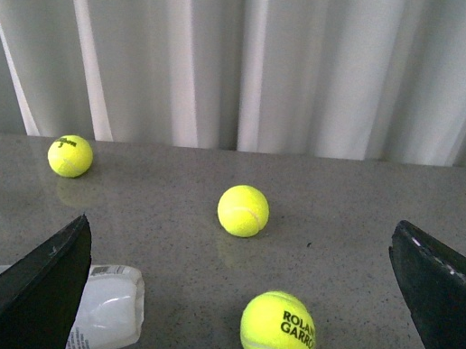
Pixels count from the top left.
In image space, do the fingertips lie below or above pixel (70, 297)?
above
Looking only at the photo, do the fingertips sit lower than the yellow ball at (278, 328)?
no
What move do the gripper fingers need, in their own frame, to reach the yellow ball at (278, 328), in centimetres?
5.3cm to the right; 21.3cm down; 10.9cm forward
